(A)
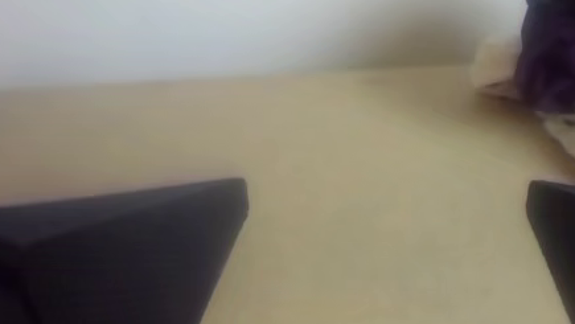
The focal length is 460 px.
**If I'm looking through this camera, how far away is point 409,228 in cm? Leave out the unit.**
29.9

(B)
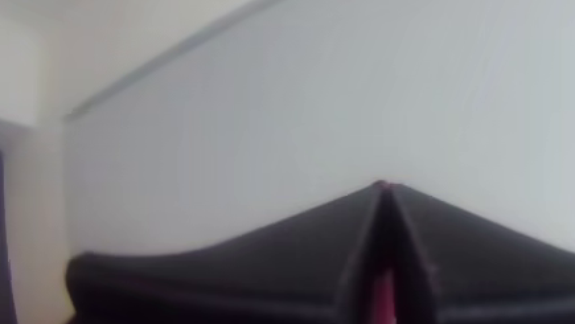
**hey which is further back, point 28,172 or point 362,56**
point 28,172

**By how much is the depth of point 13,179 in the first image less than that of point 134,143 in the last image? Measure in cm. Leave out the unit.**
57.8

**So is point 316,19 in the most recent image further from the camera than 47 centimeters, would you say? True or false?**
true

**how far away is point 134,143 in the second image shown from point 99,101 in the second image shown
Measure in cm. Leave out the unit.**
19.5

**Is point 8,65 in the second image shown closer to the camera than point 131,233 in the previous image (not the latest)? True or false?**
false

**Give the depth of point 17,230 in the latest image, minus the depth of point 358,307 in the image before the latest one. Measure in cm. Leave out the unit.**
104.9

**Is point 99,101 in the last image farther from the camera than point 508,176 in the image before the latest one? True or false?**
true

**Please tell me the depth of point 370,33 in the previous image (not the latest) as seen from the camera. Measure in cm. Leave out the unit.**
65.1

